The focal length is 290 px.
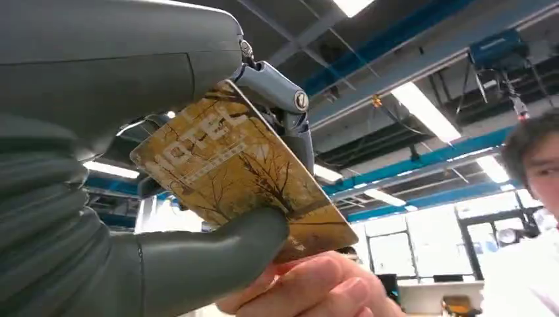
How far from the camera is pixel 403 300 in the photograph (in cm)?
200.5
